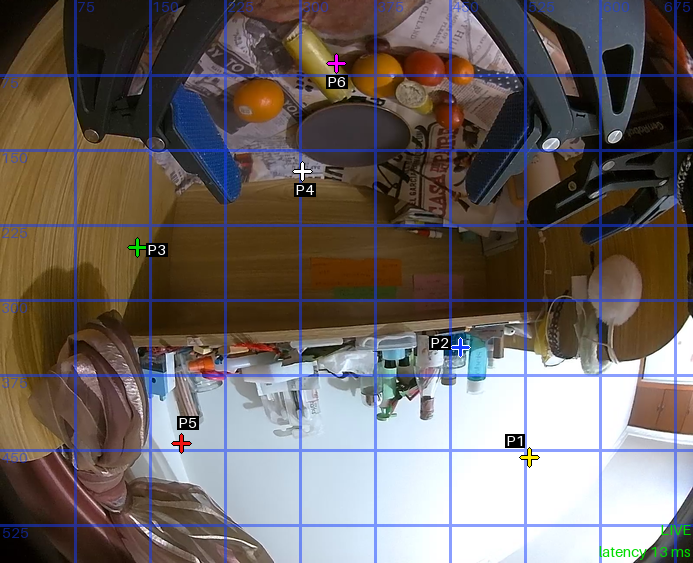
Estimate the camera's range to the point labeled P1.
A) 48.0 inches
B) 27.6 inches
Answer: B) 27.6 inches
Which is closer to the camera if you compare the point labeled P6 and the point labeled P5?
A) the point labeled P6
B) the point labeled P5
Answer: A) the point labeled P6
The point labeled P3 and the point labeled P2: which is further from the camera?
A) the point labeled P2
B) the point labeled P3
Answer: A) the point labeled P2
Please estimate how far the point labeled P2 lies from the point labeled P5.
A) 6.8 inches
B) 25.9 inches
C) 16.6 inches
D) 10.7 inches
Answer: B) 25.9 inches
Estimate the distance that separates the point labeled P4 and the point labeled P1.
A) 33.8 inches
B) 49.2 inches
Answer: B) 49.2 inches
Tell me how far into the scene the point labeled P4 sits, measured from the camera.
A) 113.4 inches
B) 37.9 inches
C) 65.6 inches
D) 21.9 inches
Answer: D) 21.9 inches
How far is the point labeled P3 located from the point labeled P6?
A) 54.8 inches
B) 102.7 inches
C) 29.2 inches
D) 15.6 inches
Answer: D) 15.6 inches
